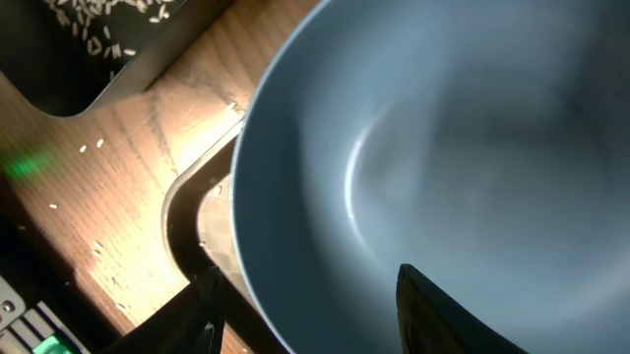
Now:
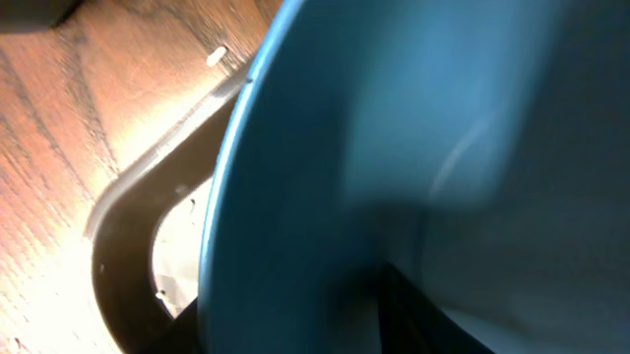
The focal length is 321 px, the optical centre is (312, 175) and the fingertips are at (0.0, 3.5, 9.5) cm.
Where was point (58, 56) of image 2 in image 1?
[143, 107]
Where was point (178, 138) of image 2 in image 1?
[212, 153]
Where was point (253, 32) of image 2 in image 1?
[249, 94]
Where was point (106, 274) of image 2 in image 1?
[174, 229]
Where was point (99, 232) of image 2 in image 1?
[171, 206]
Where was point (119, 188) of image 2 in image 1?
[179, 182]
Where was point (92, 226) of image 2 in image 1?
[166, 203]
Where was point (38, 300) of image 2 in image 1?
[127, 252]
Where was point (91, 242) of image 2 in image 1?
[165, 213]
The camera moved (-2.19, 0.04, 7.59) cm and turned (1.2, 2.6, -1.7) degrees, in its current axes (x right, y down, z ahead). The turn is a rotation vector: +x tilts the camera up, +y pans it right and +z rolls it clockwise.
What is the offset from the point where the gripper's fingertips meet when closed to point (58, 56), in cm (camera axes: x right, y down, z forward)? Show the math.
Same point in image 1: (143, 107)
Lens distortion: small
With the camera's turn undone = (143, 107) rotated by (-1.2, -2.6, 1.7) degrees = (127, 107)
Disparity in x = 127 - 58 = 69 px
Pixels from centre = 127 - 312 = -185 px
Depth = (focal length × move right - pixels from centre × move ahead) / disparity = (321 × (-2.19) - (-185) × 7.59) / 69 = (-702.99 - (-1404.15)) / 69 = 701.16 / 69 = 10.2 cm
Right of the camera = (x - centre x) × depth / focal length = (58 - 312) × 10.2 / 321 = -8.1 cm
Down from the camera = (y - centre y) × depth / focal length = (56 - 175) × 10.2 / 321 = -3.8 cm
Offset = (right, down, depth) - fingertips = (-8.1, -3.8, 10.2) - (0.0, 3.5, 9.5) = (-8.1, -7.3, 0.7) cm
Between the fingers? no
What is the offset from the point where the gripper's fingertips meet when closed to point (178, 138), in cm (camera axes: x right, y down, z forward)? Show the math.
Same point in image 1: (212, 153)
Lens distortion: small
With the camera's turn undone = (212, 153) rotated by (-1.2, -2.6, 1.7) degrees = (197, 156)
Disparity in x = 197 - 178 = 19 px
Pixels from centre = 197 - 312 = -115 px
Depth = (focal length × move right - pixels from centre × move ahead) / disparity = (321 × (-2.19) - (-115) × 7.59) / 19 = (-702.99 - (-872.85)) / 19 = 169.86 / 19 = 8.9 cm
Right of the camera = (x - centre x) × depth / focal length = (178 - 312) × 8.9 / 321 = -3.7 cm
Down from the camera = (y - centre y) × depth / focal length = (138 - 175) × 8.9 / 321 = -1.0 cm
Offset = (right, down, depth) - fingertips = (-3.7, -1.0, 8.9) - (0.0, 3.5, 9.5) = (-3.7, -4.5, -0.6) cm
Between the fingers? no
